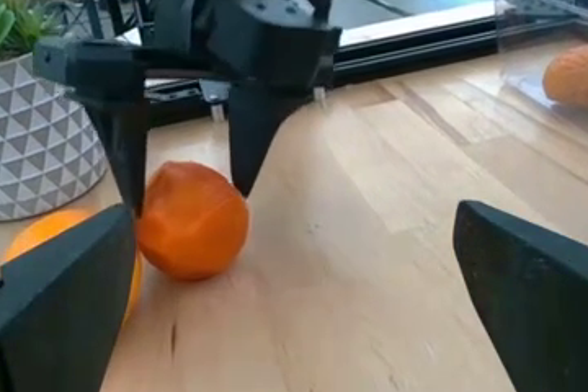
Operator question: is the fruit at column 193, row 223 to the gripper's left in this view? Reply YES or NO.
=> YES.
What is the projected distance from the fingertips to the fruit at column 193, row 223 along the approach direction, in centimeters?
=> 16.9
